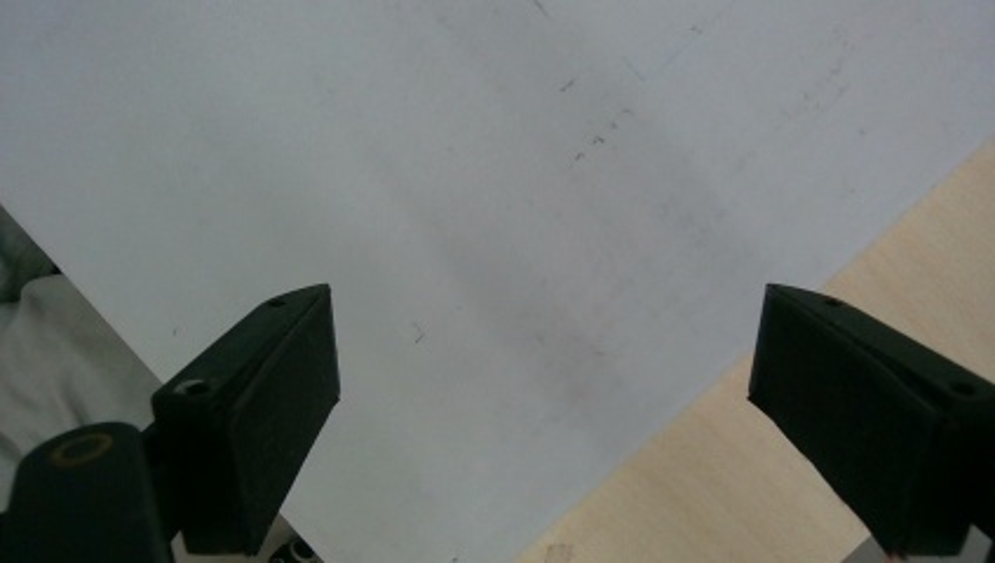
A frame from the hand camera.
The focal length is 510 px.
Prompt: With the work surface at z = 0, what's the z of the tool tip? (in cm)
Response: Approximately 11.0 centimeters

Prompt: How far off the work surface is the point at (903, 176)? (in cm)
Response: Approximately 0.0 centimeters

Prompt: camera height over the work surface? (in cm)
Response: Approximately 22.2 centimeters

